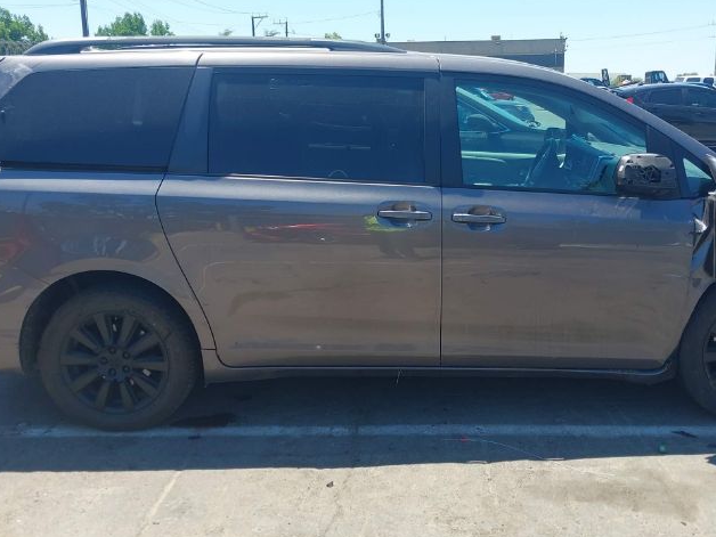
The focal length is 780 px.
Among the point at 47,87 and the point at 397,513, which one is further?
the point at 47,87

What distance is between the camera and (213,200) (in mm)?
3941

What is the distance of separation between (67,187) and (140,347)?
2.93ft

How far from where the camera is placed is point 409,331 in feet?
13.4

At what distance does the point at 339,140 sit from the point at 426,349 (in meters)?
1.18

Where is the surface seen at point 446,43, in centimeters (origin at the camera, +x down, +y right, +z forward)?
(-1903, 748, 6551)

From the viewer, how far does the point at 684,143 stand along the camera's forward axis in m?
4.10

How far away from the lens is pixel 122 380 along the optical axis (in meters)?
4.22

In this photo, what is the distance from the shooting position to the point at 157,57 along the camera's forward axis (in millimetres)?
4168

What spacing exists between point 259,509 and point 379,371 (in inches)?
40.0

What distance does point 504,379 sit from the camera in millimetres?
4871

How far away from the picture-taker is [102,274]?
4.13 meters

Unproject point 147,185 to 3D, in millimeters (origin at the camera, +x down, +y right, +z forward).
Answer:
(-421, -1057, 3996)

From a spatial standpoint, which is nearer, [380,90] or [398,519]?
[398,519]

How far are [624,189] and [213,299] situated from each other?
2.17 meters

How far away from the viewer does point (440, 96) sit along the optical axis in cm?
403

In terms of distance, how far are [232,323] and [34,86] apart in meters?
1.61

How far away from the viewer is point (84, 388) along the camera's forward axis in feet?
14.0

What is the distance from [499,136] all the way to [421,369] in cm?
135

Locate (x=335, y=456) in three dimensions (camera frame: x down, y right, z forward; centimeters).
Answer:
(94, -11, 397)

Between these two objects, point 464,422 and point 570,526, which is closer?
point 570,526
